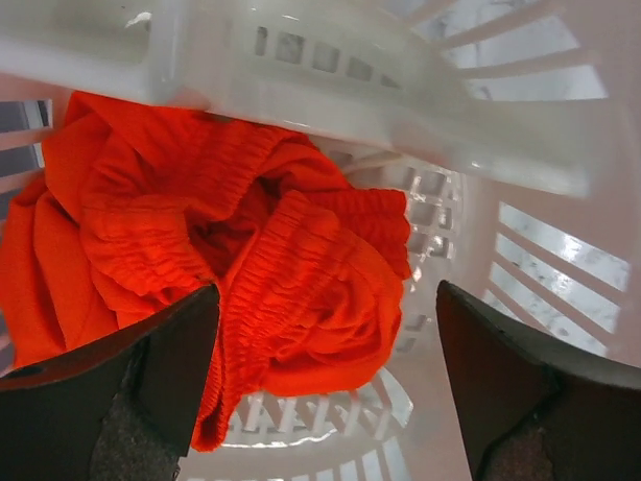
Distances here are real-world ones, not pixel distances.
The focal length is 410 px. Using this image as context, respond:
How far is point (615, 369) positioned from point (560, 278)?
161mm

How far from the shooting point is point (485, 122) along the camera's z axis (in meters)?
0.205

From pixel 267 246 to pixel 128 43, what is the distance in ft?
0.451

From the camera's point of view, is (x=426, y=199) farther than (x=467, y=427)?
Yes

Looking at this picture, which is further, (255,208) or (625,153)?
(255,208)

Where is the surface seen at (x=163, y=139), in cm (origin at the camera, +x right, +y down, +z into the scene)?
(-8.6, -5.6, 22.7)

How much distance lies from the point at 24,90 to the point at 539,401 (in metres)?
0.253

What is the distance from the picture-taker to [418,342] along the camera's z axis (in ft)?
1.087

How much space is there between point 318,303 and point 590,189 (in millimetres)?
141

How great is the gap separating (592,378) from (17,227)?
0.248 m

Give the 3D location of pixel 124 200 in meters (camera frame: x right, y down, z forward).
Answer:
(-0.096, -0.019, 0.202)

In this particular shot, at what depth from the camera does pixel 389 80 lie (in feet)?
0.820

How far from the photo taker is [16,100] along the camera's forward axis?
8.09 inches

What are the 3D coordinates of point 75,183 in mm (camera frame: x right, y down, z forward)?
(-127, -30, 215)

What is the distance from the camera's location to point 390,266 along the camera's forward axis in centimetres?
23.9

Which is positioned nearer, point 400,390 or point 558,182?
point 558,182

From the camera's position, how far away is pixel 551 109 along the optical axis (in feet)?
0.550

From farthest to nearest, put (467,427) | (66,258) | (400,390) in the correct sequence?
(400,390) > (66,258) > (467,427)

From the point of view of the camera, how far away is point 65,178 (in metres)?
0.215

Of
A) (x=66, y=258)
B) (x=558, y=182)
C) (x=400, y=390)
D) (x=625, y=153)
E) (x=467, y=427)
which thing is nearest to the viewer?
(x=467, y=427)

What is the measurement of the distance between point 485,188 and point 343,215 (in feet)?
0.338

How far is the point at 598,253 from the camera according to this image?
184 millimetres

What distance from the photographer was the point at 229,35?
0.227 metres
